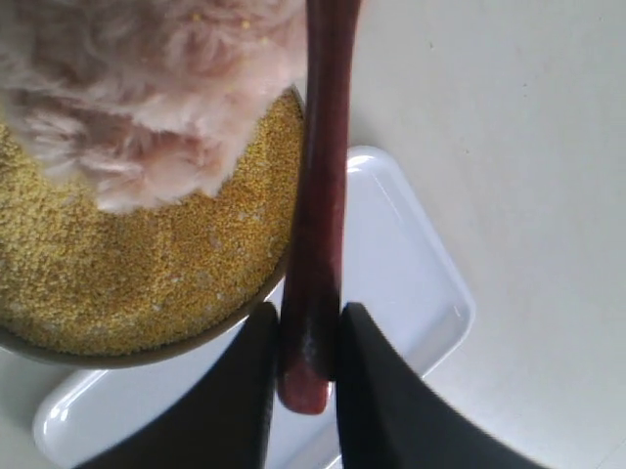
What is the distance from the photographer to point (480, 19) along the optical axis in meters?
0.307

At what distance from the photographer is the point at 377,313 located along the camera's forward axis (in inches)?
13.54

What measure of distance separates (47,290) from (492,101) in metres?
0.287

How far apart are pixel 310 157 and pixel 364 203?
20.5 centimetres

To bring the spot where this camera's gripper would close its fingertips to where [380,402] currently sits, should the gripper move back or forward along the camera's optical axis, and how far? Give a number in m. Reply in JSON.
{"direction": "back", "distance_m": 0.045}

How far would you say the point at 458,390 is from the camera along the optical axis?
407 millimetres

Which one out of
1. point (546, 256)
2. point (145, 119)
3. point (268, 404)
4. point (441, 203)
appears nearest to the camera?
point (268, 404)

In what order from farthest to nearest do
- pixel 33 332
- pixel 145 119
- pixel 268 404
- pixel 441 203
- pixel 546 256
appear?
pixel 546 256 > pixel 441 203 > pixel 33 332 > pixel 145 119 > pixel 268 404

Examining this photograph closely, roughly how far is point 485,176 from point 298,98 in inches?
7.77

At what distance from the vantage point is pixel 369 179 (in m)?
0.307

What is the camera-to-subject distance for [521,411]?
45.5 centimetres

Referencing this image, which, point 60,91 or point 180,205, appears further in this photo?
point 180,205

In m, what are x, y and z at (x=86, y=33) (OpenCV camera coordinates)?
(-0.046, -0.036, 0.099)

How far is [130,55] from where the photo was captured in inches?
4.01

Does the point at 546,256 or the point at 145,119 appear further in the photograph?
the point at 546,256

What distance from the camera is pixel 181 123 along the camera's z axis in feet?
0.399

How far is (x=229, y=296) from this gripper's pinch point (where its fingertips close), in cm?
10.7

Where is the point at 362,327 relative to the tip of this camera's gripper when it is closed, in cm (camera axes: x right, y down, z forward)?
(1.1, -0.8, -1.9)

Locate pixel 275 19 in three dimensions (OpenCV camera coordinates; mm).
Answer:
(-8, -43, 107)

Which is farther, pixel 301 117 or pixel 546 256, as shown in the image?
pixel 546 256

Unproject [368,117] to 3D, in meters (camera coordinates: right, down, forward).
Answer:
(0.035, -0.058, 0.294)

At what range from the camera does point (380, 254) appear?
0.329m

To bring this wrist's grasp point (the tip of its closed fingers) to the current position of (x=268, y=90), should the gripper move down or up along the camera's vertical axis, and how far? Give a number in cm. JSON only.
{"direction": "up", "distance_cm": 6.3}

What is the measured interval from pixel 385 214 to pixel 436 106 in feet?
0.252

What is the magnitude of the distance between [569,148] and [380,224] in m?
0.173

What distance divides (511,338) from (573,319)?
76 millimetres

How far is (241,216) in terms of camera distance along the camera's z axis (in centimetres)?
21.4
